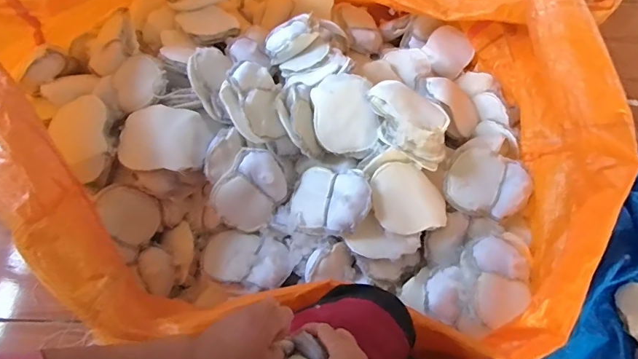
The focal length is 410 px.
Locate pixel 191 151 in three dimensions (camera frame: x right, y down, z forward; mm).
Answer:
(-259, -60, 835)

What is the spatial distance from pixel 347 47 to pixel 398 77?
0.183 m

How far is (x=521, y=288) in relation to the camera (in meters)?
0.794

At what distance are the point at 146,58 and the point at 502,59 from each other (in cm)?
90.9

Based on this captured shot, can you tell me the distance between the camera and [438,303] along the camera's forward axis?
798 millimetres

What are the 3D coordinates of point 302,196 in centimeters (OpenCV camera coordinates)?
(-3.4, 3.3, 86.4)

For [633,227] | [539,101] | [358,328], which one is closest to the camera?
[358,328]

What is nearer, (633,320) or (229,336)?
(229,336)

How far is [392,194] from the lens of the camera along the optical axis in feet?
2.718

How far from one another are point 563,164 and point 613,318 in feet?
1.360

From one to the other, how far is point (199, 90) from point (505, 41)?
81.5 cm

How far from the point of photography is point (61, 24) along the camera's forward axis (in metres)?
0.961

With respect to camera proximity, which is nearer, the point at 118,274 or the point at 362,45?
the point at 118,274

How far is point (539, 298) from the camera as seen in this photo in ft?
2.231

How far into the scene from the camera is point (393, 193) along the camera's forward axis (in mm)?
830

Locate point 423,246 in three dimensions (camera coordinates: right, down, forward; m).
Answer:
(0.220, 0.138, 0.884)

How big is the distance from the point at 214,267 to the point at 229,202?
0.429ft

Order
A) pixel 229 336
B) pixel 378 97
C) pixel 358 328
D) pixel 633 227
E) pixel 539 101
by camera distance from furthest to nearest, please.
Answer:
pixel 633 227
pixel 539 101
pixel 378 97
pixel 358 328
pixel 229 336

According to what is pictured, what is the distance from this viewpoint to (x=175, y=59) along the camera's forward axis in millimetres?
937

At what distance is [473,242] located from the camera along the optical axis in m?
0.841

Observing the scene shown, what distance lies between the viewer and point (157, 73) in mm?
876

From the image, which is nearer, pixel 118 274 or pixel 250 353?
pixel 250 353

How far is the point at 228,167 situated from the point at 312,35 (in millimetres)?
388
